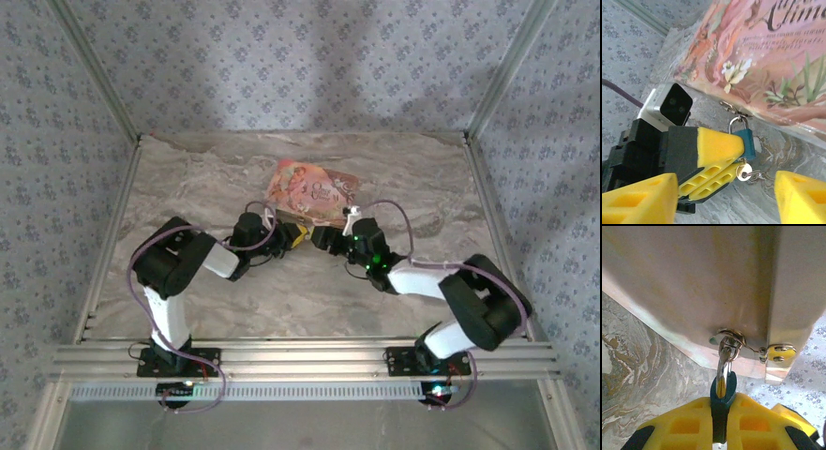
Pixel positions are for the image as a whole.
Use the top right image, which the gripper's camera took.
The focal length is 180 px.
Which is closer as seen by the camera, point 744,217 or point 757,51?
point 757,51

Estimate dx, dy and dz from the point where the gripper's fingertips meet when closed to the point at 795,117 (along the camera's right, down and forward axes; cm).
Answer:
(3.7, -3.3, 0.1)

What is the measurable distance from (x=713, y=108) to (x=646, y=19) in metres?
0.61

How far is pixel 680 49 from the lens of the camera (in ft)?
1.76

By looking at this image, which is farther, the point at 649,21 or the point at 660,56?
the point at 649,21

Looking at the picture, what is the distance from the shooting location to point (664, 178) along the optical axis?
0.276 feet

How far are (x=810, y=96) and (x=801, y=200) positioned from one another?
0.05 metres

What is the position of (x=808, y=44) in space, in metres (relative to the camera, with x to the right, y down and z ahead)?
(0.057, -0.041, 0.105)

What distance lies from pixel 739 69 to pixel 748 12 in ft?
0.21

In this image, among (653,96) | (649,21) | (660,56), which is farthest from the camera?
(649,21)

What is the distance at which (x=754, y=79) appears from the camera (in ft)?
0.42

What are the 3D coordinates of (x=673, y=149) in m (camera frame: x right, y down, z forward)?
(-0.033, 0.031, 0.152)

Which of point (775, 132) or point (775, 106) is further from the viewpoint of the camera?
point (775, 132)

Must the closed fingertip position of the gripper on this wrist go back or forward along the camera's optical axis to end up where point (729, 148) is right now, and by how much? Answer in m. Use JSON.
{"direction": "forward", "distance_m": 0.052}

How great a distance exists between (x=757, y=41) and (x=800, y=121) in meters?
0.08

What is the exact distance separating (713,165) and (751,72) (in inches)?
2.91

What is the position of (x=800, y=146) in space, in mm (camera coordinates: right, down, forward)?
(84, 33, 171)

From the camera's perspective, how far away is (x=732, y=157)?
142 mm

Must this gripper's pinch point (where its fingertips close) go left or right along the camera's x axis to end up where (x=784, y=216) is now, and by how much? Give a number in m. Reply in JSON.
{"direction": "right", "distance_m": 0.026}

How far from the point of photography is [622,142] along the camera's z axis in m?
0.16

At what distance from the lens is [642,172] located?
154 mm

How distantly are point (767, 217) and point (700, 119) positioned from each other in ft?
0.61

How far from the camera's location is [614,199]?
70 mm

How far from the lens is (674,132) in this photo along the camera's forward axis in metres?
0.16

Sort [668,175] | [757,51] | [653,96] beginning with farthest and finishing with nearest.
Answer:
[653,96], [757,51], [668,175]

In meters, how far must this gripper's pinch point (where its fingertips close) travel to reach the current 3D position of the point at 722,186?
0.08

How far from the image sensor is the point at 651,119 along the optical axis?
217 millimetres
